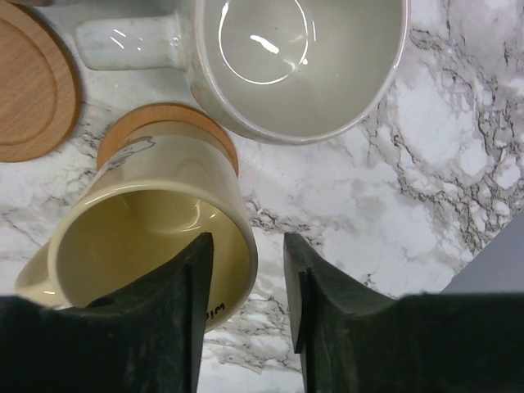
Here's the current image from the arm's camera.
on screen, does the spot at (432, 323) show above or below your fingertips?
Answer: below
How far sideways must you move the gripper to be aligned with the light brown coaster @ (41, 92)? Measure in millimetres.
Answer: 116 to the left
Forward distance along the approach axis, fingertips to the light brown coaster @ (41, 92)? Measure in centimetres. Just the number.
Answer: 7.9
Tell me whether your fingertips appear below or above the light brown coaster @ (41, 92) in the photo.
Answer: below
